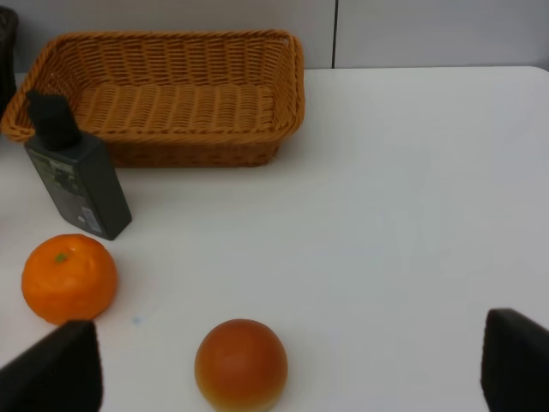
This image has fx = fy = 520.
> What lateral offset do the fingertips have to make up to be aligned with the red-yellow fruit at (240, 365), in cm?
left: 2.6
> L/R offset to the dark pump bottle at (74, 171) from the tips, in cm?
left: 16.5
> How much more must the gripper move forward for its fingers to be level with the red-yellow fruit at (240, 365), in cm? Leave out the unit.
18.2
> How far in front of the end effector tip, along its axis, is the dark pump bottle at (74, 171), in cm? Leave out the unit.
30.3
